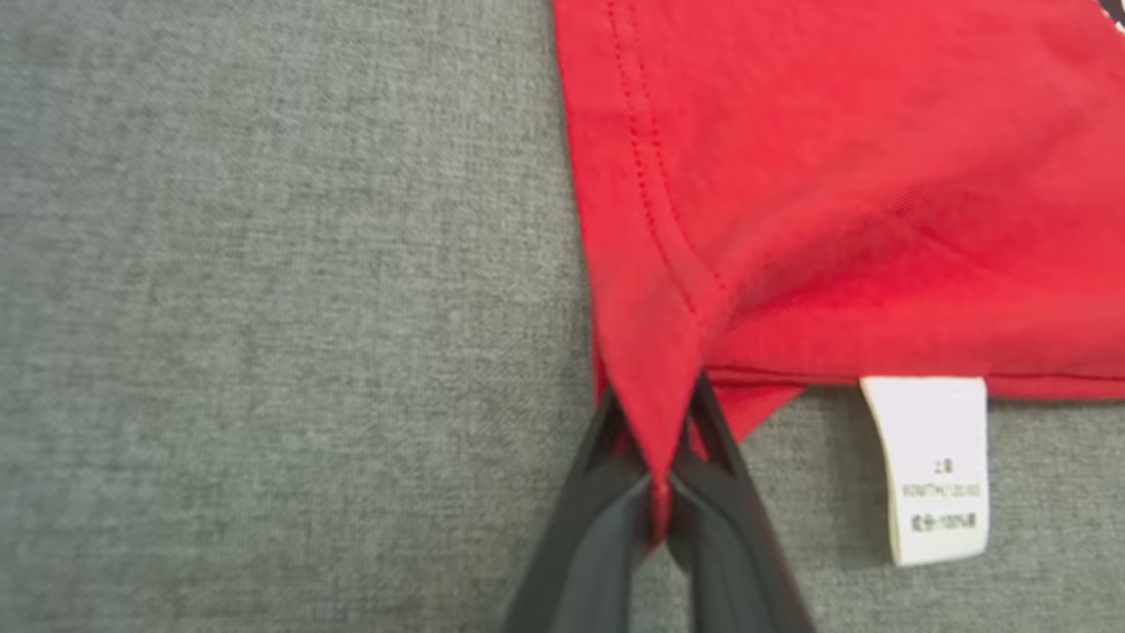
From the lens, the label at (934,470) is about 4.2in away.
